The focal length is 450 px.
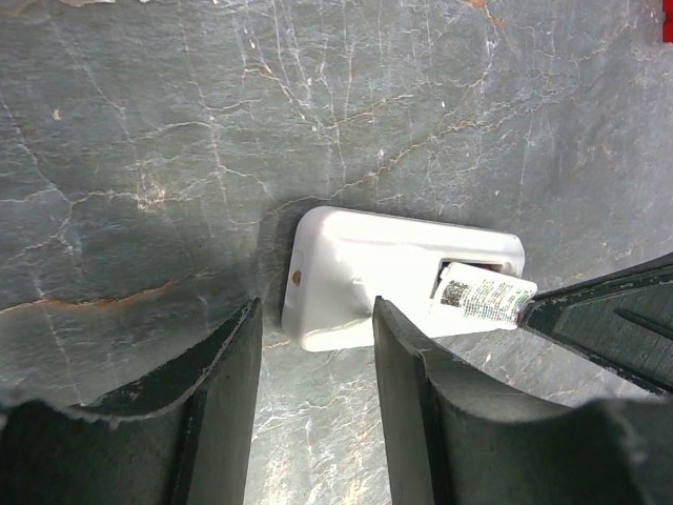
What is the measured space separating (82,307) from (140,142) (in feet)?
0.150

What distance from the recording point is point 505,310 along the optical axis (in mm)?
192

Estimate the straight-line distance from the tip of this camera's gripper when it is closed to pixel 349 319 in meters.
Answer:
0.012

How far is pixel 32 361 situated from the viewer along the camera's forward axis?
0.111 metres

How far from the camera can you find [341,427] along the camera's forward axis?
193 millimetres

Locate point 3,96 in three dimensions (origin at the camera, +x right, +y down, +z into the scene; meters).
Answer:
(-0.073, -0.034, 0.096)

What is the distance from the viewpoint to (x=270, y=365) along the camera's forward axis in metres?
0.161

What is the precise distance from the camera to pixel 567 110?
256mm

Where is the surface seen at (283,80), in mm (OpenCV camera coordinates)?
(-16, -53, 139)

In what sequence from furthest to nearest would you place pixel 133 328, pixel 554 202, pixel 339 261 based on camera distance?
pixel 554 202
pixel 339 261
pixel 133 328

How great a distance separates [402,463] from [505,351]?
20.0 centimetres

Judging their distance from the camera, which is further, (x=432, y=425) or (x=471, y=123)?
(x=471, y=123)

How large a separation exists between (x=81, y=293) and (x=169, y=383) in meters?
0.052

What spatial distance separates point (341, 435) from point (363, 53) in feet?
0.499

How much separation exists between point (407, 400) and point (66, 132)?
9.8 centimetres

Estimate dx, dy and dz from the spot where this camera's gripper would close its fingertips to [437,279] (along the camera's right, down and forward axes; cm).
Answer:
(4.5, -0.9, 2.7)

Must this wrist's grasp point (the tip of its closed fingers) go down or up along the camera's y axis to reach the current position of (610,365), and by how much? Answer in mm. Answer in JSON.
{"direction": "down", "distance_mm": 27}

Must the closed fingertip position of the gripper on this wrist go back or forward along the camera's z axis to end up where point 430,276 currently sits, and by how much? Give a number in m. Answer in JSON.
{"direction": "forward", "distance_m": 0.023}

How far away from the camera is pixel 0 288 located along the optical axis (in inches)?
4.07

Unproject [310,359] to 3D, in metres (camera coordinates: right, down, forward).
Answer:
(-0.010, 0.041, 0.173)

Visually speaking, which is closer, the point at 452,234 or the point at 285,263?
the point at 285,263

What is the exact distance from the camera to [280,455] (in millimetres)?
174

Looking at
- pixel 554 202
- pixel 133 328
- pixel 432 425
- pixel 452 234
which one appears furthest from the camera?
pixel 554 202

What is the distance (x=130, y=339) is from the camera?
4.97 inches

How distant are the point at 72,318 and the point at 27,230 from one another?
0.025 meters

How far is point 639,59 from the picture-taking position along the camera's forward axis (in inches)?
12.00

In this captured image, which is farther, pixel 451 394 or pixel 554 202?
pixel 554 202
